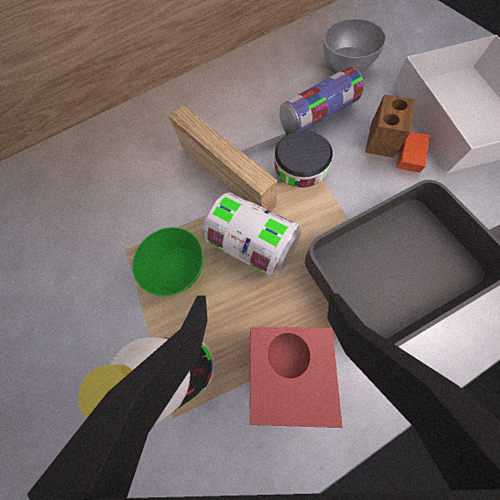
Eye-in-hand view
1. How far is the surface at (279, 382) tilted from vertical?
89 deg.
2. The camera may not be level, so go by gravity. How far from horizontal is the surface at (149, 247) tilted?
71 deg.
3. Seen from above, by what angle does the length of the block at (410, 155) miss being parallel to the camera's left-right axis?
71 deg.
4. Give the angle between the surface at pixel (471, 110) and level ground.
0 deg.
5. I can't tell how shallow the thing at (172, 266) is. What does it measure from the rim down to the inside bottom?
4 centimeters.
